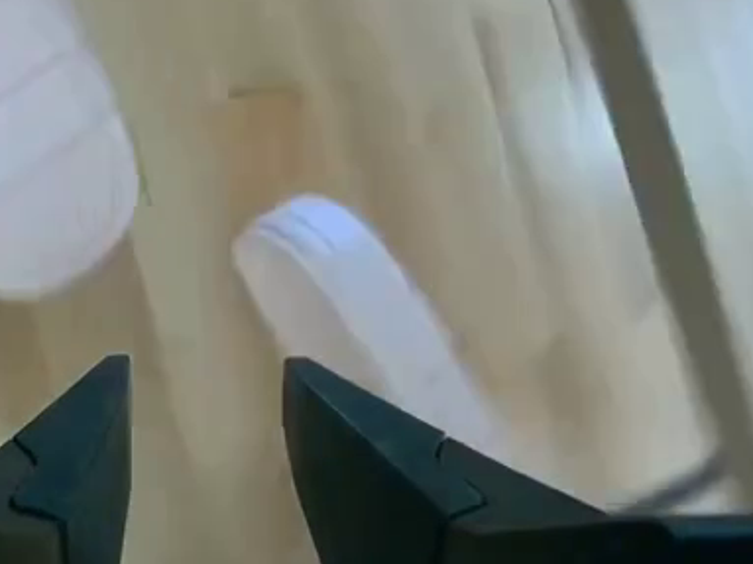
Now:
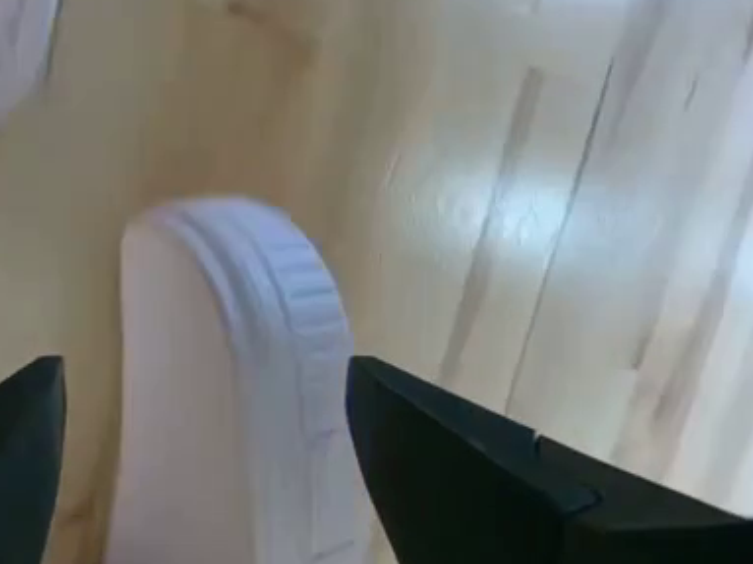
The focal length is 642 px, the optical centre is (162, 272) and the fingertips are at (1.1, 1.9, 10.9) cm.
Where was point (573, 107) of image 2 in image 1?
[532, 32]
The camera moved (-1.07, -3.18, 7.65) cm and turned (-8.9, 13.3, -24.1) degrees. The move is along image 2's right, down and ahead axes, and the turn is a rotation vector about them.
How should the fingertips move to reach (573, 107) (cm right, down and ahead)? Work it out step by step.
Same point in image 1: (532, 32)
Lens distortion: small
Without the rotation = (532, 32) rotated by (8.9, -13.3, 24.1) degrees = (449, 85)
Parallax in x = 449 − 573 = -124 px
Pixels from centre = 449 − 162 = 287 px
Depth = (focal length × move right − pixels from centre × move ahead) / parallax = (642 × (-1.07) − 287 × 7.65) / (-124) = (-686.94 − 2195.55) / (-124) = -2882.49 / (-124) = 23.2 cm
Right of the camera ≈ 15.0 cm
Down from the camera ≈ -6.1 cm
From the fingertips = (right, down, depth) − fingertips = (15.0, -6.1, 23.2) − (1.1, 1.9, 10.9) = (13.9, -8.0, 12.3) cm
Would the fingertips close on that exact spot? no
